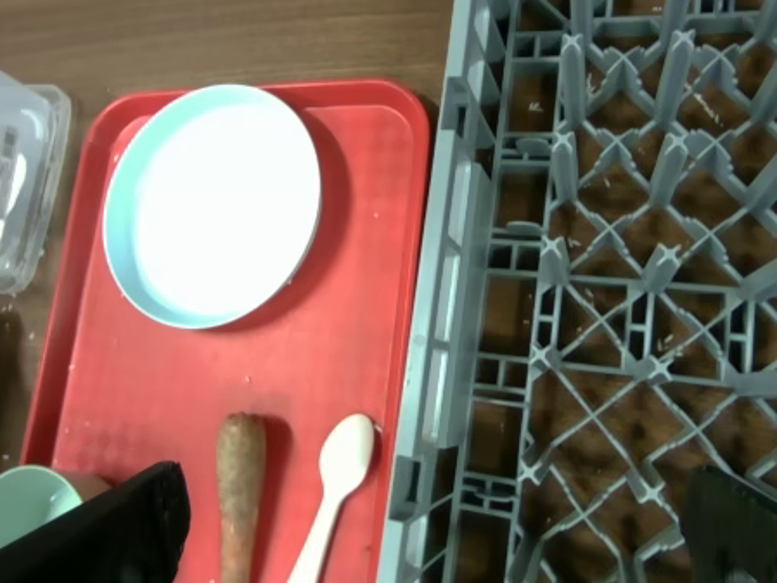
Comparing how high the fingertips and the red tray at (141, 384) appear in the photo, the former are lower.
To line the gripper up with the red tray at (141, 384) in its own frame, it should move 8.7 in to the left and 6.7 in down.
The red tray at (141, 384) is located 15.4 in from the end effector's fingertips.
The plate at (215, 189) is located 15.2 in from the end effector's fingertips.
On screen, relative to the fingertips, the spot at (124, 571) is lower.
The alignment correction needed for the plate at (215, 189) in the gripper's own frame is 6.7 in to the left and 1.5 in down.
